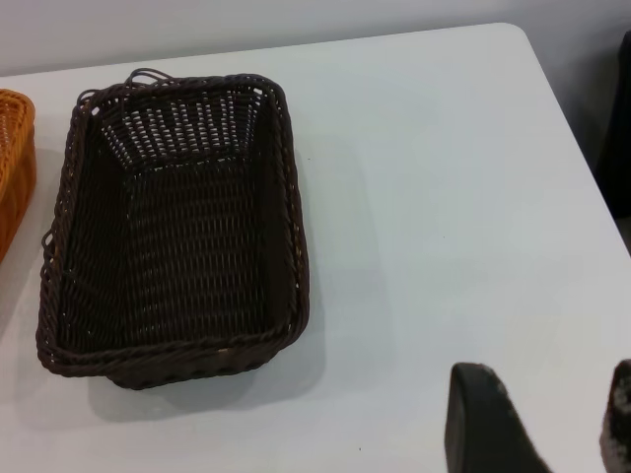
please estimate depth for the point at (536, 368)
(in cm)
Its depth is about 49.3 cm.

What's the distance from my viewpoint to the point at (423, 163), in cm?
The point at (423, 163) sits about 61.7 cm away.

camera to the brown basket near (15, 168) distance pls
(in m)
It's 0.563 m away.

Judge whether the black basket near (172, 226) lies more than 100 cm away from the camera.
nope

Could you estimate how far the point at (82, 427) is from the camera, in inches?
The camera is 19.0 in from the point at (82, 427).

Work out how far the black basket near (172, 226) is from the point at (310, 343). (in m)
Close to 0.184 m.

